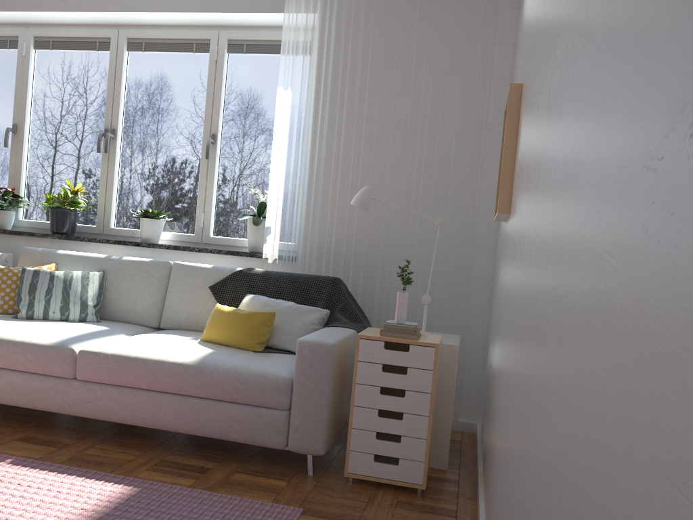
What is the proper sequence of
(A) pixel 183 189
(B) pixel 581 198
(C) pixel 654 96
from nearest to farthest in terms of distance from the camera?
(C) pixel 654 96
(B) pixel 581 198
(A) pixel 183 189

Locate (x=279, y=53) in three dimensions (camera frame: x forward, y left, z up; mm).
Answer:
(4022, 447, 1456)

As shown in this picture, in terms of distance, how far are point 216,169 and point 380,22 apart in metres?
1.45

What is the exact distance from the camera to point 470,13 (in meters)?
3.44

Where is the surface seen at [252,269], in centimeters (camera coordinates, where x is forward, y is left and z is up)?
(349, 55, 0)

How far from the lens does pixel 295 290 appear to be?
337 cm

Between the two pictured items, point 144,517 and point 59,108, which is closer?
point 144,517

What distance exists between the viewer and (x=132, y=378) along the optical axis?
2.73m

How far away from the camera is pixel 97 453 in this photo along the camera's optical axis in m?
2.65

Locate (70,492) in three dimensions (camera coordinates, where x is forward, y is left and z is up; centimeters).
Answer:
(221, 102, -82)

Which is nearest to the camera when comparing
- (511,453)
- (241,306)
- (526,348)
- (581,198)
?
(581,198)

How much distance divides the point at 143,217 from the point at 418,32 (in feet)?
6.95

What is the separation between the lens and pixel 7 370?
288cm

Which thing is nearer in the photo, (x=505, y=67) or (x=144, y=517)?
(x=144, y=517)

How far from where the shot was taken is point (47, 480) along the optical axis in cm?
231

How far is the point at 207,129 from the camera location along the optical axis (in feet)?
13.5

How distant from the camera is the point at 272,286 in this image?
340 cm

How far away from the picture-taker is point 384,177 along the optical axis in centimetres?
355

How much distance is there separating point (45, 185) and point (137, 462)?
2664 millimetres

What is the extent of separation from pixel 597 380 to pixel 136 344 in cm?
264

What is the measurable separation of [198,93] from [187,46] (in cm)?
33

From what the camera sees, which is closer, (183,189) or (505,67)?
(505,67)

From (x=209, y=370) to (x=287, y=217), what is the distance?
51.7 inches
